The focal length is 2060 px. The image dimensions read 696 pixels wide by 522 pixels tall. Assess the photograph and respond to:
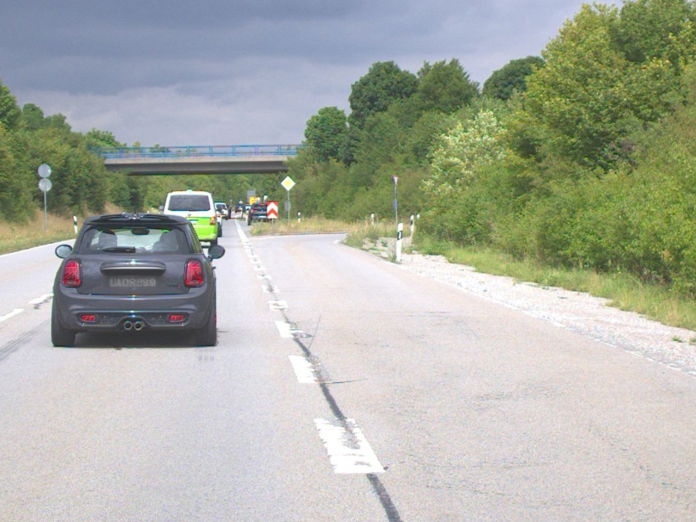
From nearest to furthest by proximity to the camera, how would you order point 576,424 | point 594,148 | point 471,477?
point 471,477 → point 576,424 → point 594,148

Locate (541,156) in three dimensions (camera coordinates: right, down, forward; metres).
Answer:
(6.10, -3.26, 64.64)

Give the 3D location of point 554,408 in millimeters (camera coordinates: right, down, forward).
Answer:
(1563, 1111, 15634)

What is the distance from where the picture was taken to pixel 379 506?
10655 millimetres

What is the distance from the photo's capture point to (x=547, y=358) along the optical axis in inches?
827

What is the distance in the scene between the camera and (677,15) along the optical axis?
55.6 m

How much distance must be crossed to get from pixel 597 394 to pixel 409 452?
430 cm

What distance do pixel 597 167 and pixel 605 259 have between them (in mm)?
11572

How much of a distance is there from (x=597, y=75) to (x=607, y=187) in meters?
9.87

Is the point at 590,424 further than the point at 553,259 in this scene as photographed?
No

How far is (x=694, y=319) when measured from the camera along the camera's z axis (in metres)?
29.5

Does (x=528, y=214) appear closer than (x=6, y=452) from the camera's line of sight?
No

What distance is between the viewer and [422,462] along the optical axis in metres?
12.3

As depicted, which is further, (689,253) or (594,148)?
(594,148)

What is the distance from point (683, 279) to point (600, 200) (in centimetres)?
856

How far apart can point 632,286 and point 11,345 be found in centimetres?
1791

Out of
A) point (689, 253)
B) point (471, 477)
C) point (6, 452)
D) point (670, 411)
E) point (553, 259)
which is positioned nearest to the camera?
point (471, 477)

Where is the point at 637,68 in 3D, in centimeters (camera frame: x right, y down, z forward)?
(778, -514, 5533)

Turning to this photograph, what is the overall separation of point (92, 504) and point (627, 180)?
37615mm

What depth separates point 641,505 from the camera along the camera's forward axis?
10500 mm

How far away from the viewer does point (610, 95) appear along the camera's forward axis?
5498cm

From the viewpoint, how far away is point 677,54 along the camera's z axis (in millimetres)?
55336

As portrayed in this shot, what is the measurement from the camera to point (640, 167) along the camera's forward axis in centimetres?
4756
